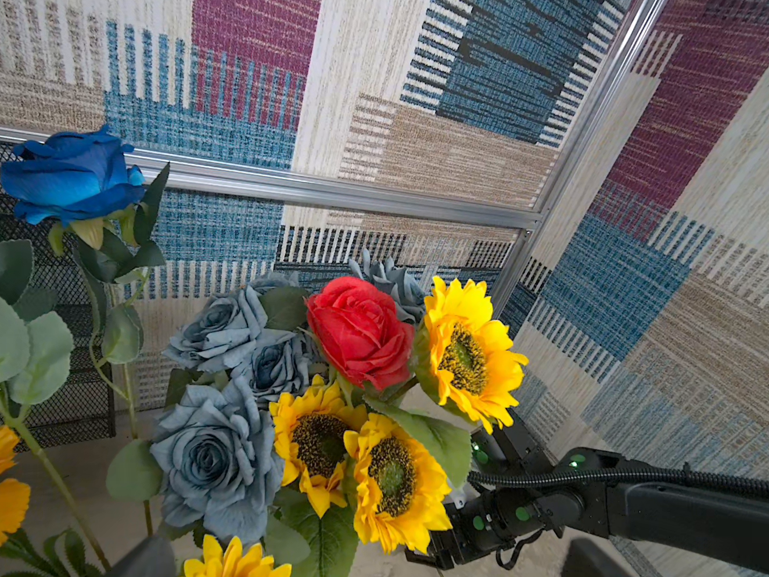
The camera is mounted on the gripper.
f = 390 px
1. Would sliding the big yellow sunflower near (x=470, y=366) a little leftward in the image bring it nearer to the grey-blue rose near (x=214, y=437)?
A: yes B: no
A
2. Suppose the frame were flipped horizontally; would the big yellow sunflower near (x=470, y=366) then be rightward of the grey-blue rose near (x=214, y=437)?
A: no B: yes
A
